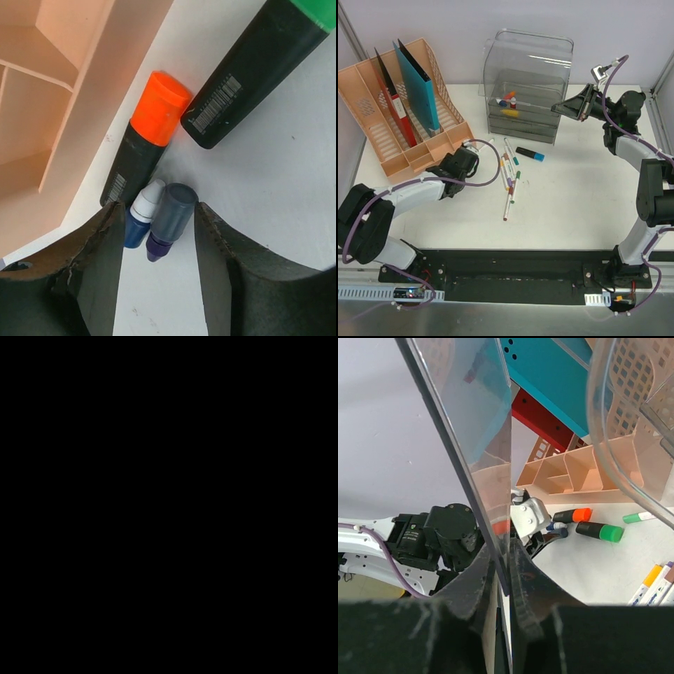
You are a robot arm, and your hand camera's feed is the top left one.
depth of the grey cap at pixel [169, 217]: 17 centimeters
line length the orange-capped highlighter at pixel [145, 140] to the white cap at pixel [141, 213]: 5 centimeters
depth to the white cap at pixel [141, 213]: 18 centimeters
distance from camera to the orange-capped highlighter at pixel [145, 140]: 17 centimeters
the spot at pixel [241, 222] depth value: 16 centimeters
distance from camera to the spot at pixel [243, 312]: 6 centimeters
